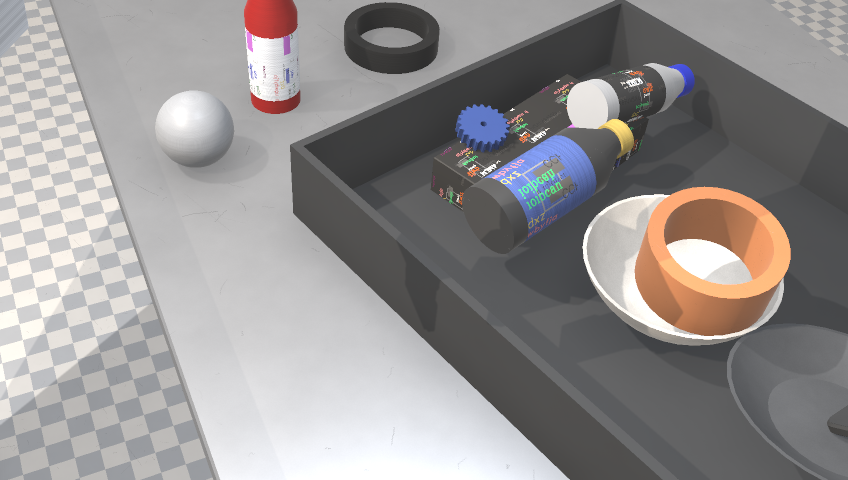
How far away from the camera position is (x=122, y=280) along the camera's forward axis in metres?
1.892

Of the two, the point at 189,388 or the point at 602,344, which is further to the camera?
the point at 602,344

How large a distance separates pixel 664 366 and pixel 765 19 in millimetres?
555

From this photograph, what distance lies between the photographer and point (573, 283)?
74.5 centimetres

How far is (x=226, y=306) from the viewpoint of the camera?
70.9 centimetres

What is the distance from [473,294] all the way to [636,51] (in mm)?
358

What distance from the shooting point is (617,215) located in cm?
74.5

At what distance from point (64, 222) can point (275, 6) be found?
1.365 meters

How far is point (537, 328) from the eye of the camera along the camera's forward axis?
0.709m

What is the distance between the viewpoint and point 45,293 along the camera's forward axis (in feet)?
6.083

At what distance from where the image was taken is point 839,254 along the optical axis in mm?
789

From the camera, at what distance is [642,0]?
1079mm

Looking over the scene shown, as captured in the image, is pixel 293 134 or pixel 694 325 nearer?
pixel 694 325

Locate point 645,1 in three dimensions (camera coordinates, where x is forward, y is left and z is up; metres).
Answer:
(1.077, -0.258, 0.278)

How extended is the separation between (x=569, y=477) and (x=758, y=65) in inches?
22.65

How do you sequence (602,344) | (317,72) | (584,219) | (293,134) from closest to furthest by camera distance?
(602,344) → (584,219) → (293,134) → (317,72)

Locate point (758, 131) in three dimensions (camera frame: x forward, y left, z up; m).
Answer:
(0.862, -0.312, 0.101)
